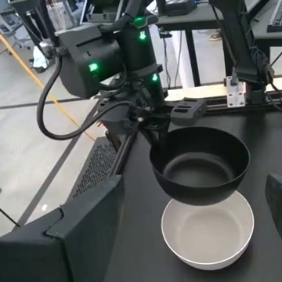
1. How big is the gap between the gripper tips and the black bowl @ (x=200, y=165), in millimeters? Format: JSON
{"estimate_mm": 354}
